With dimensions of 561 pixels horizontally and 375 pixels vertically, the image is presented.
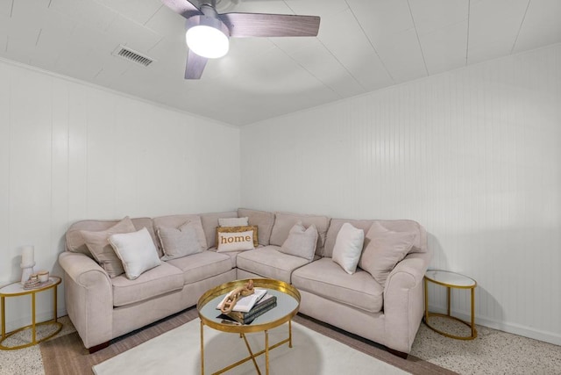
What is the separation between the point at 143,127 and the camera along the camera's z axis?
332 cm

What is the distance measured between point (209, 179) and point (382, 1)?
11.0ft

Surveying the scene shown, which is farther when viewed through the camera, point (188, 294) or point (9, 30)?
point (188, 294)

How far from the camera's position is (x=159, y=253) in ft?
9.96

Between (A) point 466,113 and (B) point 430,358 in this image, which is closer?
(B) point 430,358

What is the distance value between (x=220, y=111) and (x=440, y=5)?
2914mm

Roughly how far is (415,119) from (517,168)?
1.03 meters

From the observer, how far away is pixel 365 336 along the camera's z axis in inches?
83.0

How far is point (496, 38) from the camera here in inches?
79.8

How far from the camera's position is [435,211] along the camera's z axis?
8.75ft

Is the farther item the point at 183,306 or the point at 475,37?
the point at 183,306

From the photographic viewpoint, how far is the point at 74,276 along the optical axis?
1990 millimetres

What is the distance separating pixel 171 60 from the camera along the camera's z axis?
2307mm

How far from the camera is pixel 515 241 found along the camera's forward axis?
2279 millimetres

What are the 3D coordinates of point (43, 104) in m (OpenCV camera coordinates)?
(-2.44, -0.85, 2.55)

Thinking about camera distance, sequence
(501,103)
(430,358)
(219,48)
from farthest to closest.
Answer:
(501,103)
(430,358)
(219,48)

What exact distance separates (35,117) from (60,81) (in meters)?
0.47

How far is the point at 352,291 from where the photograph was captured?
7.02 ft

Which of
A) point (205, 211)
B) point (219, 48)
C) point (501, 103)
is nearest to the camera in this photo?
point (219, 48)

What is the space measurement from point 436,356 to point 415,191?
1.56 meters

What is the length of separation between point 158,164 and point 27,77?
59.2 inches

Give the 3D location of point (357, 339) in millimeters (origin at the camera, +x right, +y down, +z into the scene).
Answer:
(678, 1341, 2189)

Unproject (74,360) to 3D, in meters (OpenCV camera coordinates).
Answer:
(-1.60, 1.34, 1.92)
